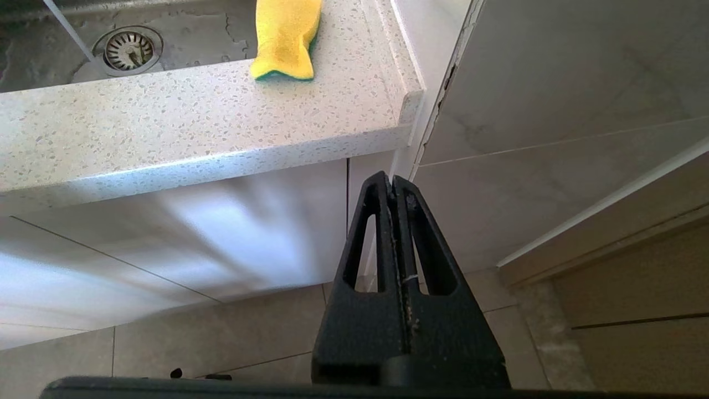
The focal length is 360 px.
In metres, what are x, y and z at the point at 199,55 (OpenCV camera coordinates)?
(-0.268, -0.256, 0.613)

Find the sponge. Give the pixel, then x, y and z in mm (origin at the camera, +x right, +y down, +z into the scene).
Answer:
[285, 36], at (-59, -145, 307)

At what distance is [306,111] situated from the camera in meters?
0.30

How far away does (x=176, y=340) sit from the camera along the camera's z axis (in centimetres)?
111.0

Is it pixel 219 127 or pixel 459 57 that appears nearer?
pixel 459 57

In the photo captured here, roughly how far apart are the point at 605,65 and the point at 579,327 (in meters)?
1.08

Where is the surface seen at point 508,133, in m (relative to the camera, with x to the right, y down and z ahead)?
(0.139, -0.062, 0.315)

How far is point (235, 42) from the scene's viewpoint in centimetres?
62.4

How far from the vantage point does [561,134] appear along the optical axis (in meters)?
0.34

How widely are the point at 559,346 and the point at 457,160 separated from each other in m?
1.06

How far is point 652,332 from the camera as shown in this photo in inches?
31.87

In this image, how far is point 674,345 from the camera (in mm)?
760

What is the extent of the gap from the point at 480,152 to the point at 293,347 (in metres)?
0.97

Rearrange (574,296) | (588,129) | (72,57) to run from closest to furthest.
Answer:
(588,129)
(72,57)
(574,296)

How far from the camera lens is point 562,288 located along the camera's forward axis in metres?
1.10

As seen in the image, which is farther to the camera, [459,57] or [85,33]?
[85,33]

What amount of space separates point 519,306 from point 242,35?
1.11 metres

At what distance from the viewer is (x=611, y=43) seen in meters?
0.23
